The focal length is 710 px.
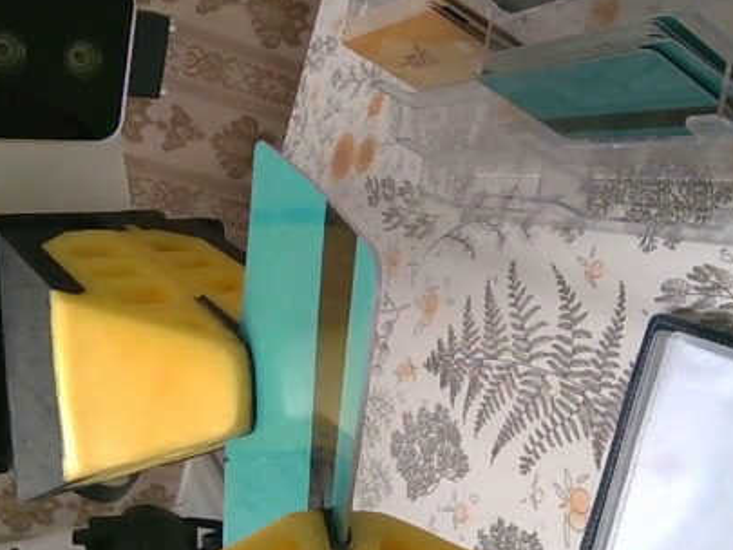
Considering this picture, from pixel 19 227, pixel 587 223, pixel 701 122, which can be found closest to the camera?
pixel 19 227

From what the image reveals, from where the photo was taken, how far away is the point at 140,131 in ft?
2.29

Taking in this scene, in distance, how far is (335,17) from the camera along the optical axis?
0.64 meters

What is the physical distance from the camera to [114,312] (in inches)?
4.72

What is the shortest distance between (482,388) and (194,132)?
1.551 feet

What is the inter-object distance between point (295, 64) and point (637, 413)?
22.84 inches

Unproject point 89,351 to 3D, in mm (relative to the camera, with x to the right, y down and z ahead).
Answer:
(-48, 13, 120)

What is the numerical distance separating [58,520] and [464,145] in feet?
1.96

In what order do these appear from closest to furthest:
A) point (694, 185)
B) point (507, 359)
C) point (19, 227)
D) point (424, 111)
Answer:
point (19, 227) < point (694, 185) < point (507, 359) < point (424, 111)

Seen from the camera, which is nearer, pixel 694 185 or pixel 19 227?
pixel 19 227

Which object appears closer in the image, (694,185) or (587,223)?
(694,185)

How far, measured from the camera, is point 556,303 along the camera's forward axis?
33.5cm

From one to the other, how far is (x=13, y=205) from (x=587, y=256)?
24.1 cm

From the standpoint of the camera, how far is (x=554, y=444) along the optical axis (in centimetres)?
31.8

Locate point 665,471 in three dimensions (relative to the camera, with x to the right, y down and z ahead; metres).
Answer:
(0.108, 0.071, 0.261)

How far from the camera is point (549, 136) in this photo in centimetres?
29.8

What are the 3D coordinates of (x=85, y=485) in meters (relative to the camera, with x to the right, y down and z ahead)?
(-0.051, 0.038, 0.125)

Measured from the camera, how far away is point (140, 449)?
0.12 m

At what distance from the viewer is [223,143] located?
0.74 m

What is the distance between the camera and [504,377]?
14.04 inches

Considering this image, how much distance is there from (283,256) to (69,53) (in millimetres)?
103

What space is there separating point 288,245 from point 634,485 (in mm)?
224

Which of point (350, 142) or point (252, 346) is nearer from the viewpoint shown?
point (252, 346)
